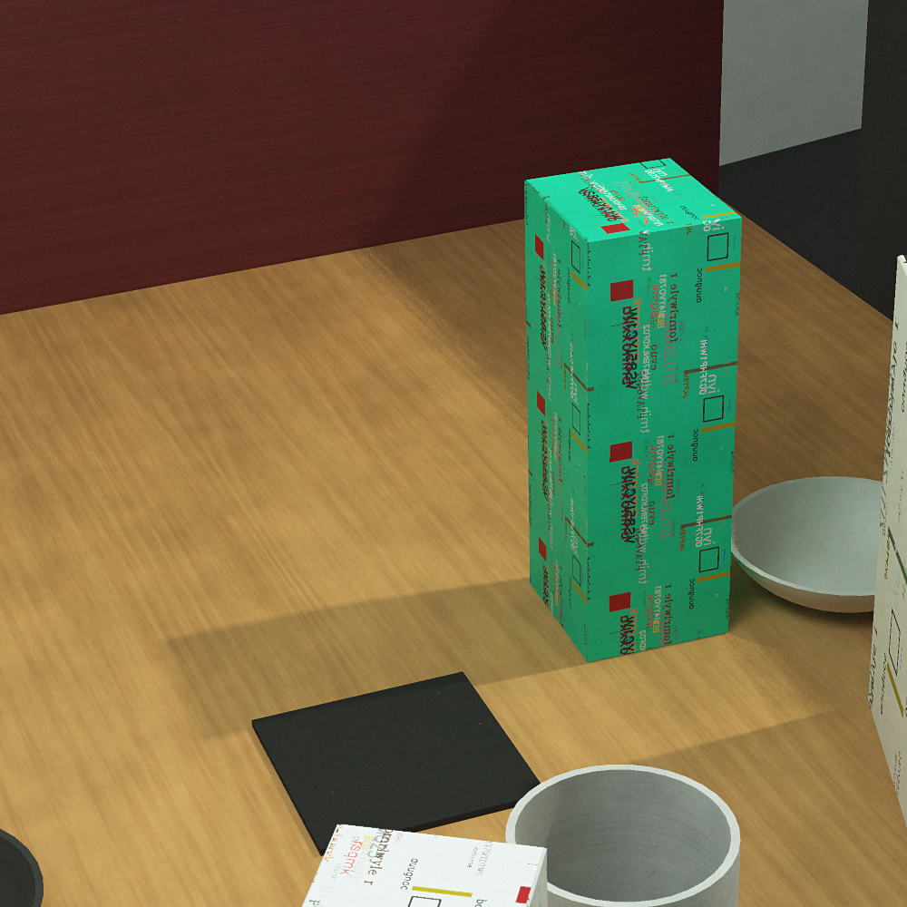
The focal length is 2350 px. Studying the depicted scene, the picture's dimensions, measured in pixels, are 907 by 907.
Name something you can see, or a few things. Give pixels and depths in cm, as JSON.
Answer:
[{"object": "tile", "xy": [395, 759], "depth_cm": 97.9}]

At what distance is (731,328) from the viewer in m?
0.992

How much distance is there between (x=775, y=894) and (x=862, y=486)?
28.9cm

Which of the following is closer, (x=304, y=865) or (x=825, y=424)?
(x=304, y=865)

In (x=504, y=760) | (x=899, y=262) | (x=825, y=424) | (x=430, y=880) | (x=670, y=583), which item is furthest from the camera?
(x=825, y=424)

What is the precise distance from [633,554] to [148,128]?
49.7cm

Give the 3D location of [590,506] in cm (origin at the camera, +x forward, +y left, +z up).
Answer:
(100.8, -5.9, -2.3)

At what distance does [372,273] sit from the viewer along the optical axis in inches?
56.49

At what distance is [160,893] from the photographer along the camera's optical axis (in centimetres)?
91.1

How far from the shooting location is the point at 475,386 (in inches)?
50.93

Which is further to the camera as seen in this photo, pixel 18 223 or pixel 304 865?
pixel 18 223

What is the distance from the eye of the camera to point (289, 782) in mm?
967

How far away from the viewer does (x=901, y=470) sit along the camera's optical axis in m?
0.923

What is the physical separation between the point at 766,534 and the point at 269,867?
322 millimetres

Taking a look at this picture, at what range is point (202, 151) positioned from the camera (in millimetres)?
1400

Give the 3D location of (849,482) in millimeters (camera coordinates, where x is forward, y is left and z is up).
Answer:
(1136, -192, -14)

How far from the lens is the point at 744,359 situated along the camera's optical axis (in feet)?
4.313

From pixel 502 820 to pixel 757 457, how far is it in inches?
13.11
